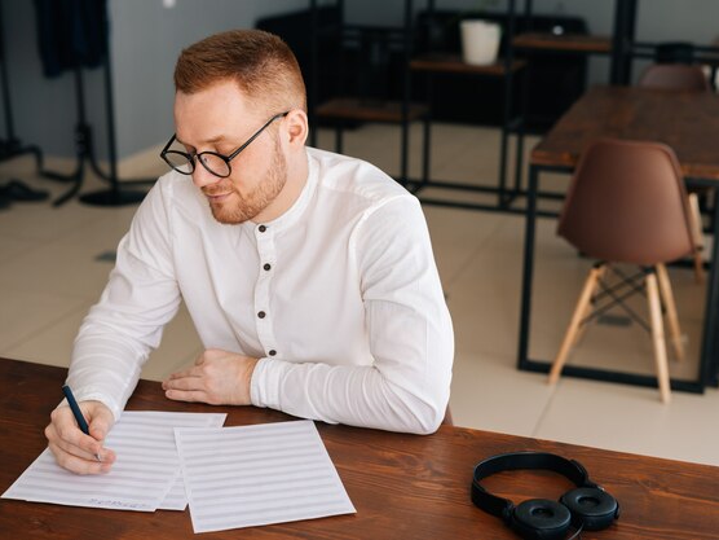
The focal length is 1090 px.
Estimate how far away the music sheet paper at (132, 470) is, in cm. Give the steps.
Endpoints: (1, 496), (226, 415)
True span ≈ 34.0 cm
Apparent span = sqrt((226 - 1)^2 + (496 - 415)^2) = 239 px
Depth = focal length * true span / apparent span = 1090 * 34.0 / 239 = 155.1 cm
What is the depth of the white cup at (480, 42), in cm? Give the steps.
Endpoints: (480, 19), (480, 66)
True span ≈ 23.9 cm
Apparent span = 66 - 19 = 47 px
Depth = focal length * true span / apparent span = 1090 * 23.9 / 47 = 554.3 cm
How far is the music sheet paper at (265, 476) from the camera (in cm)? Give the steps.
Endpoints: (183, 483), (333, 463)
True span ≈ 21.5 cm
Apparent span = sqrt((333 - 183)^2 + (483 - 463)^2) = 151 px
Depth = focal length * true span / apparent span = 1090 * 21.5 / 151 = 155.2 cm
